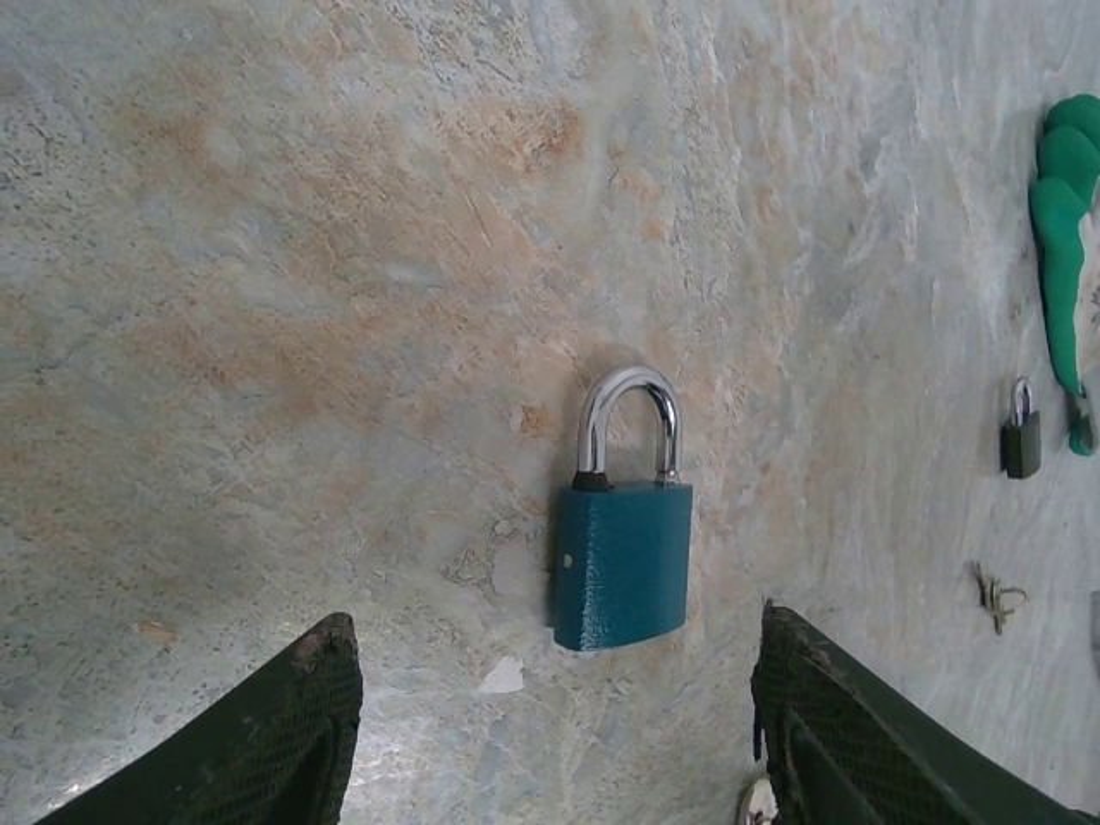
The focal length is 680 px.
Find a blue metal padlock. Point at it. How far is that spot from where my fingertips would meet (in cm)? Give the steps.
Where the fingertips would meet: pixel (557, 647), depth: about 9.6 cm
Blue metal padlock: pixel (623, 559), depth: about 14.7 cm
Ahead = object depth - fingertip depth = 14.7 - 9.6 = 5.1 cm
Right of the fingertips: about 1.5 cm
Down from the fingertips: about -0.2 cm
Total distance = sqrt(ahead^2 + right^2 + down^2) = sqrt(5.1^2 + 1.5^2 + (-0.2)^2) = 5.3 cm
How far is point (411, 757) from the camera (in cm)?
13.1
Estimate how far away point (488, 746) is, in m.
0.143
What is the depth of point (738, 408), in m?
0.195
